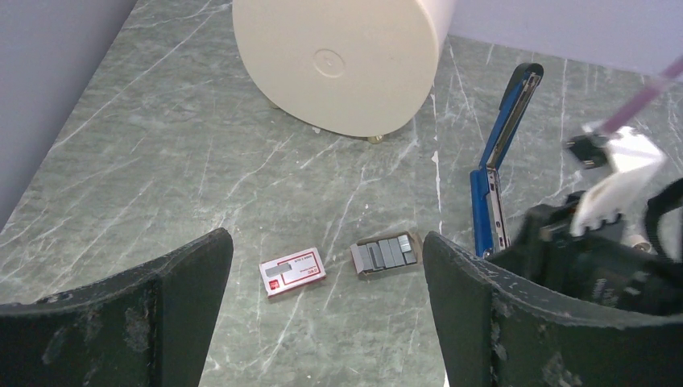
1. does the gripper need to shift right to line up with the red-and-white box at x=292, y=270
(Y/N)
N.
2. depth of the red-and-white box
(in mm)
390
